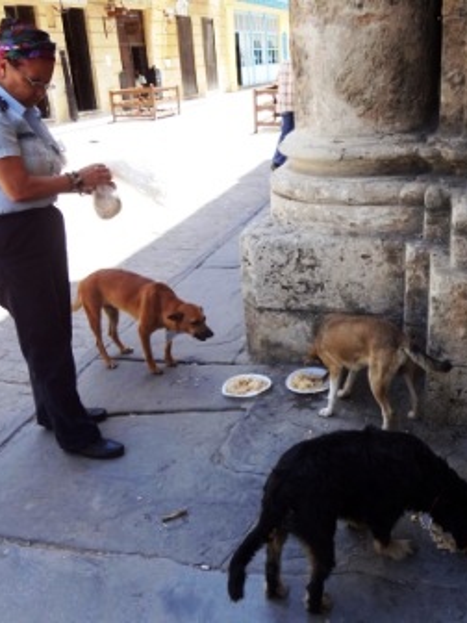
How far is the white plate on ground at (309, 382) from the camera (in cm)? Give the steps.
Opposite edges: (284, 382), (327, 379)
True span ≈ 25.4 cm
Apparent span = √((327 - 284)² + (382 - 379)²) = 43 px
Focal length ≈ 650 px
Depth = focal length × true span / apparent span = 650 × 25.4 / 43 = 384.0 cm
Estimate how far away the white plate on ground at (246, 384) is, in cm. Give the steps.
Opposite edges: (221, 386), (271, 386)
True span ≈ 30.0 cm
Apparent span = 271 - 221 = 50 px
Depth = focal length × true span / apparent span = 650 × 30.0 / 50 = 390.0 cm
